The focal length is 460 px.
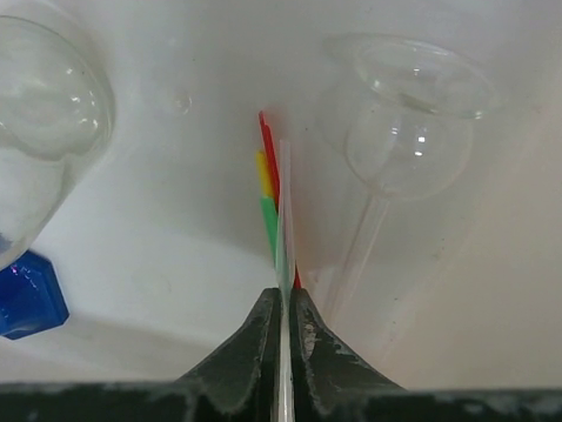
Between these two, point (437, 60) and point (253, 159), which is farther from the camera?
point (253, 159)

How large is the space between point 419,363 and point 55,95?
0.539 feet

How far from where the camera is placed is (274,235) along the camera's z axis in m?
0.15

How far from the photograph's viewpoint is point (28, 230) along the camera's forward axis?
0.15m

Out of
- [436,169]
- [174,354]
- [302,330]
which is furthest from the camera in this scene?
[174,354]

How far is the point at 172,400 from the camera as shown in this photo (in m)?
0.03

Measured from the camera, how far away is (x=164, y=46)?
12.2 centimetres

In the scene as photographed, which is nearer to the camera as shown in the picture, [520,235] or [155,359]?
[520,235]

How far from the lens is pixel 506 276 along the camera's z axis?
0.15m

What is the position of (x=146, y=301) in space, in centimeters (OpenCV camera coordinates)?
(-5.3, 3.6, 18.0)

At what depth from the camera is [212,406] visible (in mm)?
34

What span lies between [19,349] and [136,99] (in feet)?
0.47

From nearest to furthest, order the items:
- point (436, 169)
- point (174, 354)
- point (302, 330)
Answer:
1. point (302, 330)
2. point (436, 169)
3. point (174, 354)

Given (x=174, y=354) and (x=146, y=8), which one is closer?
(x=146, y=8)

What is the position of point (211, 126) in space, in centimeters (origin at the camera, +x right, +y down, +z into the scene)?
(-2.0, -2.4, 13.4)

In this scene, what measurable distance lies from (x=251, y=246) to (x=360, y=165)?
0.05 m

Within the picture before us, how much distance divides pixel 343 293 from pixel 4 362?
0.548 feet

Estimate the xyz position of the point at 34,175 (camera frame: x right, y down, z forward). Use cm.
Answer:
(-7.9, -1.1, 14.8)

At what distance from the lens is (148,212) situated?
0.15 meters

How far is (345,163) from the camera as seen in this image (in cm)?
13.7

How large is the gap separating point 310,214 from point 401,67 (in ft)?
0.17

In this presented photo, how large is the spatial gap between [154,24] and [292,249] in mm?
77

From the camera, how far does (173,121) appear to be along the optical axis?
135mm
